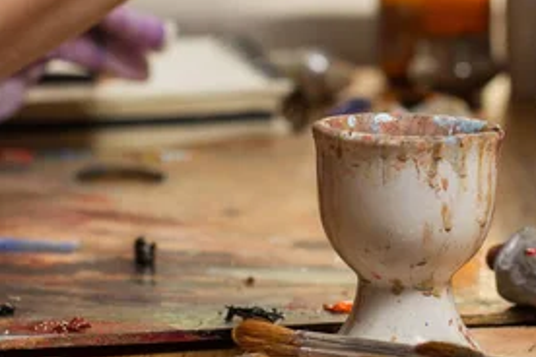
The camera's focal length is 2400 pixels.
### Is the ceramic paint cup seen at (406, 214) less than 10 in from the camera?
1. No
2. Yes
1. No

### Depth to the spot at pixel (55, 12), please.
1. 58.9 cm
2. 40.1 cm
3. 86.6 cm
3. 86.6 cm

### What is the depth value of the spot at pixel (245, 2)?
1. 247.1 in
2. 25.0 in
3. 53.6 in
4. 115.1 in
3. 53.6 in

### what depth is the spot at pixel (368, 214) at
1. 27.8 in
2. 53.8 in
1. 27.8 in

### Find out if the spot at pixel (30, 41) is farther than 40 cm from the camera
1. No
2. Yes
2. Yes

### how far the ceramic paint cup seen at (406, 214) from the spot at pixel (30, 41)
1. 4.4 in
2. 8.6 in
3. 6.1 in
2. 8.6 in

